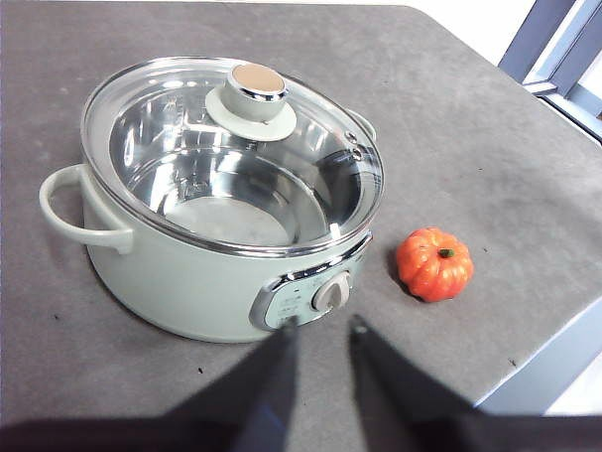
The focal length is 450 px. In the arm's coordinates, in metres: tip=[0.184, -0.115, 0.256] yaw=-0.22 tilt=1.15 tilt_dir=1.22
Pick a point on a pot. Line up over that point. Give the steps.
Pot: at (170, 279)
Where the gripper would land: (303, 373)
Gap right in the image ~ -0.070 m
Gap up in the image ~ 0.129 m
Image right, in the arm's axes = (cos(yaw), sin(yaw)) = (cos(-0.22), sin(-0.22)) = (0.976, -0.218)
Image up, in the arm's axes = (-sin(yaw), cos(yaw)) = (0.218, 0.976)
Move = gap right * image right + gap up * image up = -0.070 * (0.976, -0.218) + 0.129 * (0.218, 0.976) = (-0.040, 0.141) m
Goal = tip + move = (0.184, -0.115) + (-0.040, 0.141) = (0.144, 0.026) m
Length of the move = sqrt((-0.040)**2 + 0.141**2) = 0.147 m
Lined up to begin with (within 0.02 m)? 0.147 >= 0.02, so no
